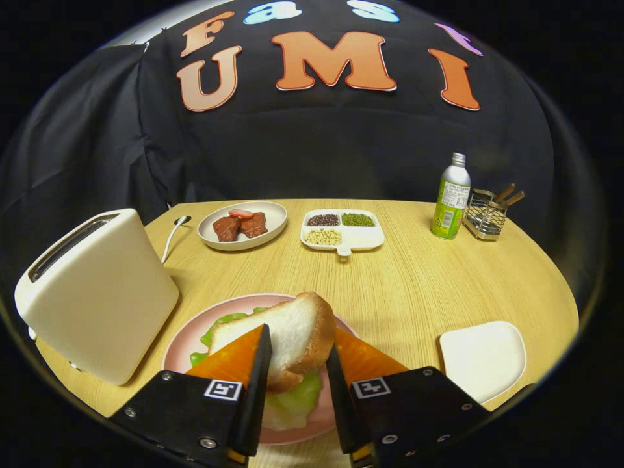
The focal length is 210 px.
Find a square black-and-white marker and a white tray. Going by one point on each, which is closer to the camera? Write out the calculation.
Square black-and-white marker: at (225, 390), depth ≈ 5.9 cm
White tray: at (363, 238), depth ≈ 41.0 cm
Depths: 5.9 < 41.0
Closer: square black-and-white marker
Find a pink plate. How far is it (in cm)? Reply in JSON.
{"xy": [184, 345], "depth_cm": 18.6}
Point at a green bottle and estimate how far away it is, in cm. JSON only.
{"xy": [455, 182], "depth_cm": 31.5}
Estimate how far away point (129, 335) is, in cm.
16.5
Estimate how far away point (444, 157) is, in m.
0.520
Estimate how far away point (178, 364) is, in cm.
16.2
